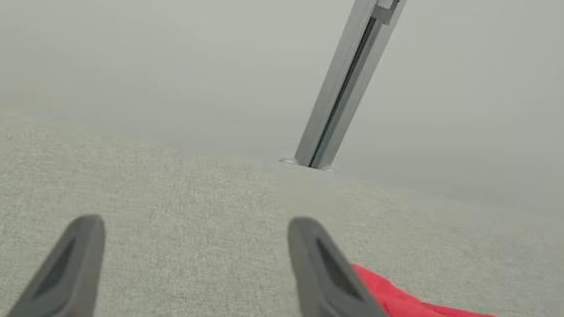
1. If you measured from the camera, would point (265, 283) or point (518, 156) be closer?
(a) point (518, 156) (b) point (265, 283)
b
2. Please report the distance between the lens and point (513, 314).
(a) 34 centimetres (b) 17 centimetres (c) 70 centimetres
a
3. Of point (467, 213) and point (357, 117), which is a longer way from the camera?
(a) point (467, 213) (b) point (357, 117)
b
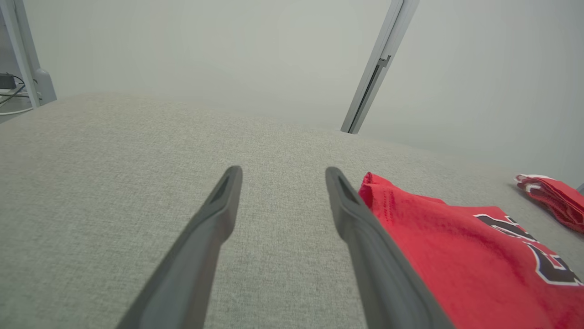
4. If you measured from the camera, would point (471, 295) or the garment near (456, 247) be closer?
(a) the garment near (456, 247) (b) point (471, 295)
b
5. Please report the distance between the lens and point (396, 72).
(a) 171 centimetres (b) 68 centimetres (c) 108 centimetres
b
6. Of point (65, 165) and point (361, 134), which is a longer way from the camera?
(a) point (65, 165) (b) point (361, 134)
b
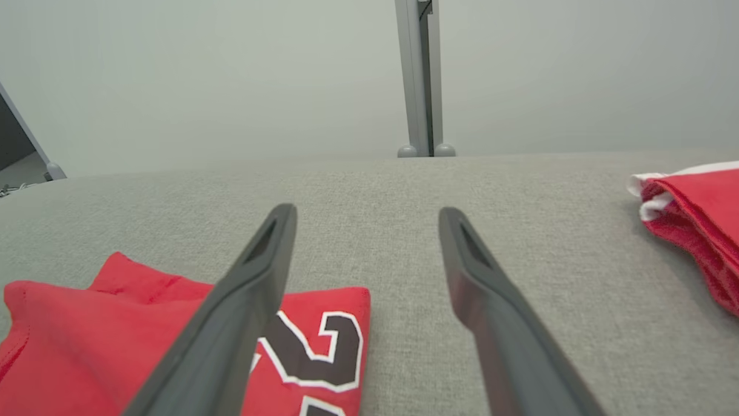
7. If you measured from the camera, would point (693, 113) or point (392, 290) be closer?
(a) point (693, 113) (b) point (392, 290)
b
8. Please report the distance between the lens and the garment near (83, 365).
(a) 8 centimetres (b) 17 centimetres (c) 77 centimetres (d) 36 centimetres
b
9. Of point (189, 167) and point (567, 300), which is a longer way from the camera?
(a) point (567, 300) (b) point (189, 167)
b
